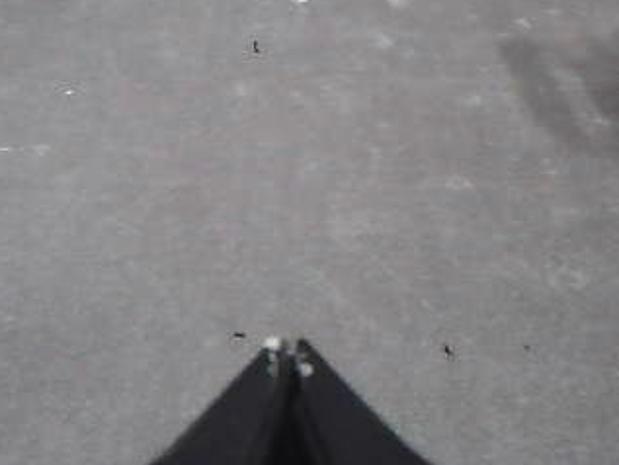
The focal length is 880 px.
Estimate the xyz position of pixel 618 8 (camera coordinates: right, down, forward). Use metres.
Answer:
(0.202, -0.147, 0.581)

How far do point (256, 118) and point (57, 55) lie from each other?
0.124 m

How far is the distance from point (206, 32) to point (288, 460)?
42.5 centimetres

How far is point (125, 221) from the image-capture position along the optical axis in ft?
1.169

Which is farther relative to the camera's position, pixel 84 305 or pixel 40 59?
pixel 40 59

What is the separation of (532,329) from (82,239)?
172mm

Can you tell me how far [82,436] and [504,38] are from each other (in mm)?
370

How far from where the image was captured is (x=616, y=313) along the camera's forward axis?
0.331 m

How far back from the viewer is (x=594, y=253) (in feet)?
1.180

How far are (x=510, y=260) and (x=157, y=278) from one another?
138mm

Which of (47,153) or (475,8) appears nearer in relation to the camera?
(47,153)

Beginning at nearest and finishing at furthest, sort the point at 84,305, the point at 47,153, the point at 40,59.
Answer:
the point at 84,305, the point at 47,153, the point at 40,59

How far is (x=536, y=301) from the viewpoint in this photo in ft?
1.093

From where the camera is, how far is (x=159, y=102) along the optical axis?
438mm

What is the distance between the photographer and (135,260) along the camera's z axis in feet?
1.105

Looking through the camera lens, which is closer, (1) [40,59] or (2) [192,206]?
(2) [192,206]

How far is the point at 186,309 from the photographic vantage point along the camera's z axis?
1.038 feet

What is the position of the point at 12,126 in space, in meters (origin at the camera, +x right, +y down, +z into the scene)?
(-0.139, -0.050, 0.411)

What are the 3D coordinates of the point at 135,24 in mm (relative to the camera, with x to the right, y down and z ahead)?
(-103, -123, 516)

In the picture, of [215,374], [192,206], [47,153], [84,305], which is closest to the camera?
[215,374]

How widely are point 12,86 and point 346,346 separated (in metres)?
0.239

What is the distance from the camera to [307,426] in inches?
4.07

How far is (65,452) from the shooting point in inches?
10.35
